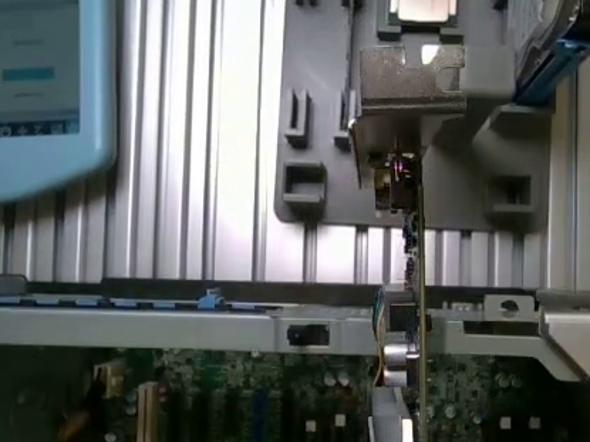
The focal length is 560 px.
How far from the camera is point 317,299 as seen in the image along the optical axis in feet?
1.350

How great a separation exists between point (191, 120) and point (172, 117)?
0.049ft

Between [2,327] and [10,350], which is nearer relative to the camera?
[2,327]

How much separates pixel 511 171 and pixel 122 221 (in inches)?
11.54

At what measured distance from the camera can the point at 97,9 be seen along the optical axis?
433 mm

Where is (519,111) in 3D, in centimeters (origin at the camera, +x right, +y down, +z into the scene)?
(15.6, -7.6, 38.0)

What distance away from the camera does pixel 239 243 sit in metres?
0.437

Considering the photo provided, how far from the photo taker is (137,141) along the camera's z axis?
457mm

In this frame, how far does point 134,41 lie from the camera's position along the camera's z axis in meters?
0.468

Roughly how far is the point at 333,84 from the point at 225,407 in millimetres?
255

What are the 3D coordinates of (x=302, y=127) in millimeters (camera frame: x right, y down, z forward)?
(6, -68, 416)

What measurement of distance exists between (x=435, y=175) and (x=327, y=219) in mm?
89

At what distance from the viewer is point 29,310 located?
275 millimetres

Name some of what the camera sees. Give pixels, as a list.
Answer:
- gpu (415,273)

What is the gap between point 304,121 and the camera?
1.371 ft

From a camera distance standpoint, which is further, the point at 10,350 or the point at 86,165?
the point at 86,165

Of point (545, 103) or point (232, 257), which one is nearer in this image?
point (545, 103)

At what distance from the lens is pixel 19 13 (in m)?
0.445
